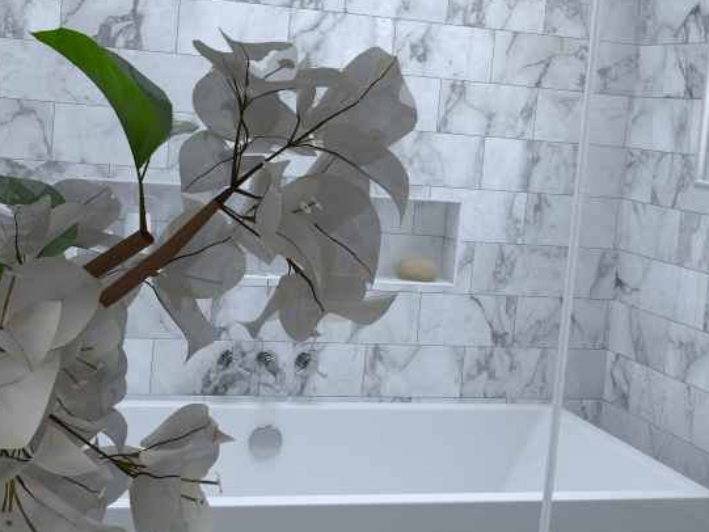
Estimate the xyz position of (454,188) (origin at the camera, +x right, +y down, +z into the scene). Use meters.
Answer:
(0.44, -0.35, 5.22)

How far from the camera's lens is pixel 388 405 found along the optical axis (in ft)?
15.8

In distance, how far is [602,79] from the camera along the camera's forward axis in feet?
17.7

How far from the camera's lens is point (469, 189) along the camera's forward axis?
521cm

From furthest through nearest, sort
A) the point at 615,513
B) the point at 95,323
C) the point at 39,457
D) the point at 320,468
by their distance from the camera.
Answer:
the point at 320,468 > the point at 615,513 > the point at 95,323 > the point at 39,457

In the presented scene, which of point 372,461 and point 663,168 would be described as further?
point 663,168

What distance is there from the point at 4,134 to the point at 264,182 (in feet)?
16.6

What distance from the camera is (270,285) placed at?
5048 mm

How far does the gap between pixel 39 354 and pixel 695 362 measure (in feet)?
14.7

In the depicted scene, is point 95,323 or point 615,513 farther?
point 615,513

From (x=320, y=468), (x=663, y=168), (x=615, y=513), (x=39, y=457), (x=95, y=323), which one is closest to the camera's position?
(x=39, y=457)

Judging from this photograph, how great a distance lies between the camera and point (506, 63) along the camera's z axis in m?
5.40

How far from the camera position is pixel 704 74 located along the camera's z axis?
511 cm

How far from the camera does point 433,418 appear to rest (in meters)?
4.79

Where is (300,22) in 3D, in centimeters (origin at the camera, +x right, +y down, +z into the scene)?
(-25, -115, 543)

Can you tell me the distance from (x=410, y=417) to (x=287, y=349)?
59 centimetres

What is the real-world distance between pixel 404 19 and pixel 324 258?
5198 mm

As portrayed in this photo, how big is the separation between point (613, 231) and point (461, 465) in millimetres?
1271

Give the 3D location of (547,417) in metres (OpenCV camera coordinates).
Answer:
(0.78, 0.61, 4.80)

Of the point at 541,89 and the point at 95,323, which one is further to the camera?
the point at 541,89

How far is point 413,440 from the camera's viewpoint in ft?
15.6

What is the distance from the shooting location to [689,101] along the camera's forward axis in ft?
16.8

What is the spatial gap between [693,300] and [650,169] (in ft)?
2.36
